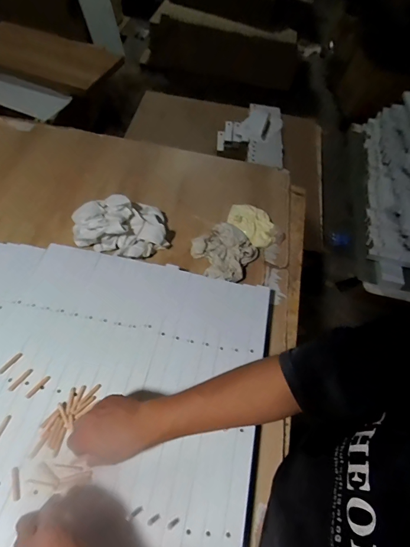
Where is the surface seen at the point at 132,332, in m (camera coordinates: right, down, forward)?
(-0.124, 0.101, 0.572)

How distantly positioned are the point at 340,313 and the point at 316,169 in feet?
2.955

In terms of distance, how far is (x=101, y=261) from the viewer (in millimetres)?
642

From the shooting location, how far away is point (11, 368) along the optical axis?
1.708 ft

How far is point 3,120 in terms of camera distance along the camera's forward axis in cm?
92.1

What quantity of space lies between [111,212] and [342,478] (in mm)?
590

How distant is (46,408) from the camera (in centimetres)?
49.0

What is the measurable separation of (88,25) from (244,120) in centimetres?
127.0

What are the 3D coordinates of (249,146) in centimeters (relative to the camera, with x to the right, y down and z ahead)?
(25.1, -71.5, 192.9)

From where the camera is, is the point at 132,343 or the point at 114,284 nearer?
the point at 132,343

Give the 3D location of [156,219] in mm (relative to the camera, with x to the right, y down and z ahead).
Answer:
(-103, -116, 730)

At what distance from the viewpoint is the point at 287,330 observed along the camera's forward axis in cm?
66.2

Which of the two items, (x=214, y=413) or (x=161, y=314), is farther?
(x=161, y=314)

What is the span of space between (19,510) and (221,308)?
0.405 meters

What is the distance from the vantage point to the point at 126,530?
40.2 centimetres

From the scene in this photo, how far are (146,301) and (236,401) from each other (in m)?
0.291

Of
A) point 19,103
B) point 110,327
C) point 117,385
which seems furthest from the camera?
point 19,103

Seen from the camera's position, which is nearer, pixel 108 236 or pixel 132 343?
pixel 132 343

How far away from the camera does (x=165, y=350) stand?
56.0 cm

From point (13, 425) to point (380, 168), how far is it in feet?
6.798

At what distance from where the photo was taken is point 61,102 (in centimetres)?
163.9

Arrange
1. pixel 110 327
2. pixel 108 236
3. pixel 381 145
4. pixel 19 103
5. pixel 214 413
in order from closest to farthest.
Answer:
1. pixel 214 413
2. pixel 110 327
3. pixel 108 236
4. pixel 19 103
5. pixel 381 145

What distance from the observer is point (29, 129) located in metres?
0.910
